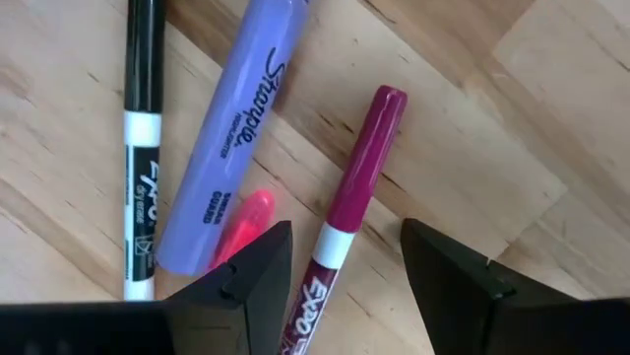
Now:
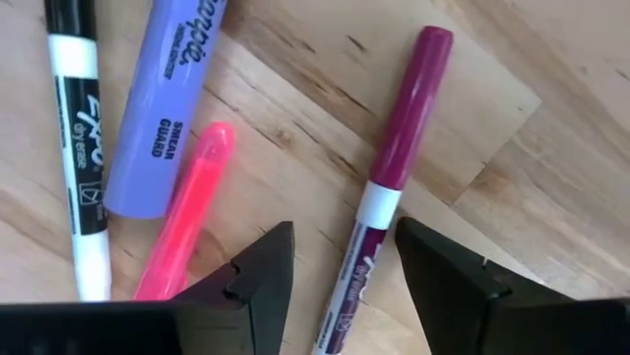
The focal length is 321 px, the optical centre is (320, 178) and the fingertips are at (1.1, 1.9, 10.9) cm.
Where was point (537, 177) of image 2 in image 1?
[563, 259]
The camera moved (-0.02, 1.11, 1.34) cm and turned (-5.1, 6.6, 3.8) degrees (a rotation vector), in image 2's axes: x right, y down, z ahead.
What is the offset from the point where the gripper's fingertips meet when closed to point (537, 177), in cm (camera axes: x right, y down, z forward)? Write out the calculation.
In image 1: (563, 259)
Lens distortion: small
With the camera's turn undone = (563, 259) rotated by (5.1, -6.6, -3.8) degrees = (510, 211)
Disparity in y = 211 - 177 = 34 px
Pixels from centre = 211 - 178 = 33 px
Depth = (focal length * move down - pixels from centre * move ahead) / disparity = (321 * 1.11 - 33 * 1.34) / 34 = (356.31 - 44.22) / 34 = 312.09 / 34 = 9.2 cm
Right of the camera = (x - centre x) * depth / focal length = (537 - 320) * 9.2 / 321 = 6.2 cm
Down from the camera = (y - centre y) * depth / focal length = (177 - 178) * 9.2 / 321 = 0.0 cm
From the fingertips = (right, down, depth) - fingertips = (6.2, 0.0, 9.2) - (1.1, 1.9, 10.9) = (5.1, -1.9, -1.7) cm
Between the fingers? no
